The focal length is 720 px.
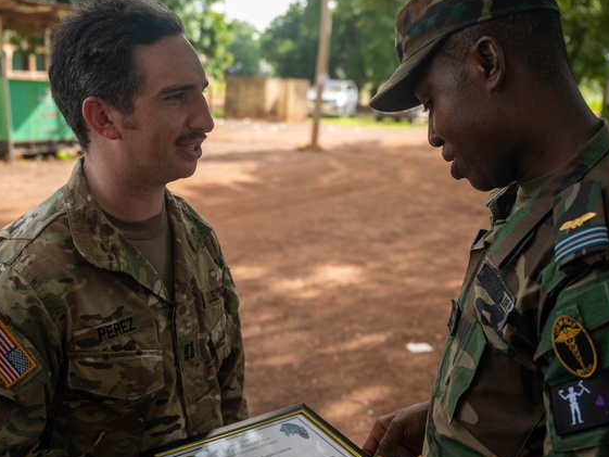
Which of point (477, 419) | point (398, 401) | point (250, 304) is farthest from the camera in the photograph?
point (250, 304)

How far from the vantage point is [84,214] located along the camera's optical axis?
73.8 inches

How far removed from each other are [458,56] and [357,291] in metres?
6.08

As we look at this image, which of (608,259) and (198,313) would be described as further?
(198,313)

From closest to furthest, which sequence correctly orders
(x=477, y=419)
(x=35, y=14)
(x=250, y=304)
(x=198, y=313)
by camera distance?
(x=477, y=419), (x=198, y=313), (x=250, y=304), (x=35, y=14)

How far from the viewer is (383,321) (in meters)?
6.58

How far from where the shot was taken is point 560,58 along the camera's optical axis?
148cm

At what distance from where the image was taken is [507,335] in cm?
139

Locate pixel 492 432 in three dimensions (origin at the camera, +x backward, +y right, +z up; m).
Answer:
(-1.45, 0.39, -0.42)

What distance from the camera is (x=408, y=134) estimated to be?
2534 centimetres

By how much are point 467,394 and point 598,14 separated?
1298cm

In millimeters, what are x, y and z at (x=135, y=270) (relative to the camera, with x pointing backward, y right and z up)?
(-1897, -445, -113)

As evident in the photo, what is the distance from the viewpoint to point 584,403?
1181 millimetres

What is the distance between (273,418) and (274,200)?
9.82 m

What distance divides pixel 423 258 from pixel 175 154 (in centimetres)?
719

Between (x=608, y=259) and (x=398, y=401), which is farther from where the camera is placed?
(x=398, y=401)

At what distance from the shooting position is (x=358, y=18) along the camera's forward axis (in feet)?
126

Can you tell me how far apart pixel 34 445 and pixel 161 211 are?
75 centimetres

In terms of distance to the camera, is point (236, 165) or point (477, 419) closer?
point (477, 419)

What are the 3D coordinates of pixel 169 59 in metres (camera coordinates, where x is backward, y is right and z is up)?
(-1.96, -0.36, 0.45)

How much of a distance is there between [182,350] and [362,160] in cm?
1577

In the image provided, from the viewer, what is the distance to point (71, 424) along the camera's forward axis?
185cm

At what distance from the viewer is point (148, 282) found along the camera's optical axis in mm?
1923
